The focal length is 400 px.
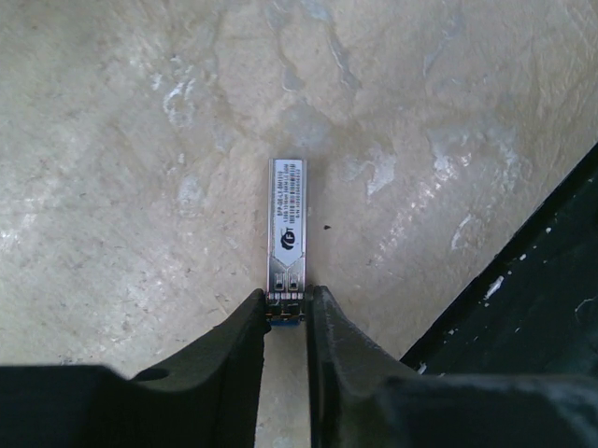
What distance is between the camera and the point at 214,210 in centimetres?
14.6

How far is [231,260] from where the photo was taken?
149 mm

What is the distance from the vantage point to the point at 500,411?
32mm

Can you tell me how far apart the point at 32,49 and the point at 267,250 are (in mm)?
105

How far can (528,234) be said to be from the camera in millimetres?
149

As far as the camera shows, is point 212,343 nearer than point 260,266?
Yes

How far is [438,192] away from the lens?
147 millimetres

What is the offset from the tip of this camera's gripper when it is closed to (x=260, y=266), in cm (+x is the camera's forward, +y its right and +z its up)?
(0.1, -1.2, 1.0)

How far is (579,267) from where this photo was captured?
0.15 metres

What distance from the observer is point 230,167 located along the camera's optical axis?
0.14 meters

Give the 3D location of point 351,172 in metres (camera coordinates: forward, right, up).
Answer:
(0.145, 0.019, 0.019)

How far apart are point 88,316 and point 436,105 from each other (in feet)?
0.49

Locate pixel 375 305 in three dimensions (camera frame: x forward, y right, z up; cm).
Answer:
(15.2, 2.9, -3.1)

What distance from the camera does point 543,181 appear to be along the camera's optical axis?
0.485ft

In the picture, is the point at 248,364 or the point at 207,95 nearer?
the point at 248,364

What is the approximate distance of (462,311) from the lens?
0.499 feet

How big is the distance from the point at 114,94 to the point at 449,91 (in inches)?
4.64

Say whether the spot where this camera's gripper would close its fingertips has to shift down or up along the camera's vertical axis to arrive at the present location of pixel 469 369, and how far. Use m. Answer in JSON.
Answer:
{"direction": "down", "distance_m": 0.032}

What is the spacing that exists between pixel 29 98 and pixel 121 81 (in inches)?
1.25

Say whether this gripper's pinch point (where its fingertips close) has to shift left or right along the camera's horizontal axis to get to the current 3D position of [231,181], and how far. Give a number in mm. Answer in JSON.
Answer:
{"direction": "left", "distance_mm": 22}

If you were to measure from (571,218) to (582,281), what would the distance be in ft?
0.08

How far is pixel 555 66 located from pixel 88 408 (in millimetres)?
171

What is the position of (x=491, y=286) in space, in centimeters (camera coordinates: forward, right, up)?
(15.1, 7.4, -2.4)

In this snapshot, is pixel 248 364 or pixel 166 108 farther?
pixel 166 108

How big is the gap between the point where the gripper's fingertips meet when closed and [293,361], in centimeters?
2.8
